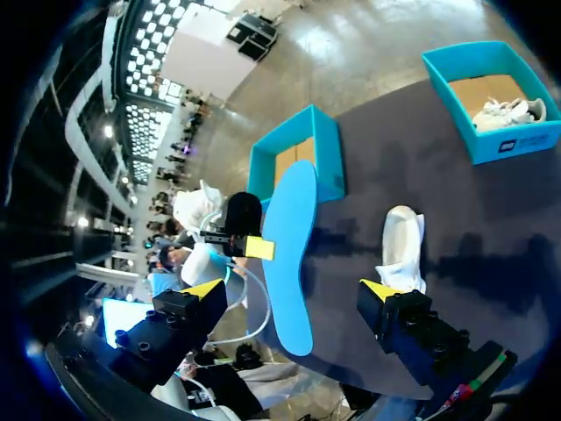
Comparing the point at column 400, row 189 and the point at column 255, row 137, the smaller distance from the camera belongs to the point at column 400, row 189.
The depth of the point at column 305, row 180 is twenty-one centimetres.
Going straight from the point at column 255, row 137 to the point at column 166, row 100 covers five hundred thirty-eight centimetres.
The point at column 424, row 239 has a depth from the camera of thirty-seven centimetres.
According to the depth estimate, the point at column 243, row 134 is three hundred thirty-two centimetres from the camera.
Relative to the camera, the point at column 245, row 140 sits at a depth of three hundred seventeen centimetres.
